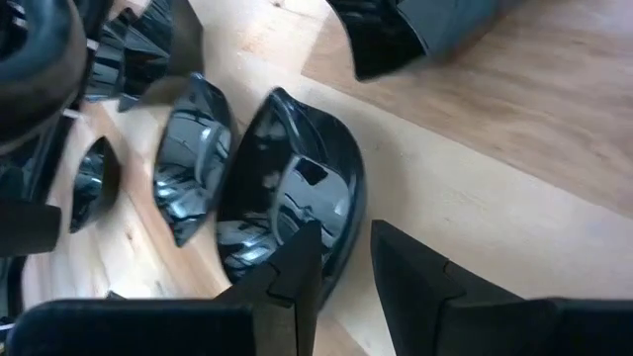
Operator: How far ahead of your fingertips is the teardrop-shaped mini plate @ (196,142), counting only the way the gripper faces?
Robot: 9.9 cm from the fingertips.
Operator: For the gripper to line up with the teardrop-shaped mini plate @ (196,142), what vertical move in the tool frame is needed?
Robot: Go 1.0 cm up.
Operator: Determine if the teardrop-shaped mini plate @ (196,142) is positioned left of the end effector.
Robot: Yes.
